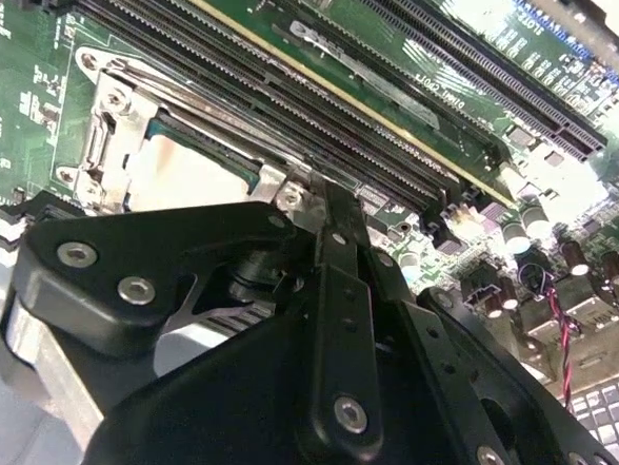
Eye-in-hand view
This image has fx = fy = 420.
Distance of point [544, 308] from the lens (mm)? 173
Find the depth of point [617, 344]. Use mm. 156
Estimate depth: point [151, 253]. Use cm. 7.9
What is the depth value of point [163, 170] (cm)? 15.5
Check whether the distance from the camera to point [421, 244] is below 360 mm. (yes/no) Yes
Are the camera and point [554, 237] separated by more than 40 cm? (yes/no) No
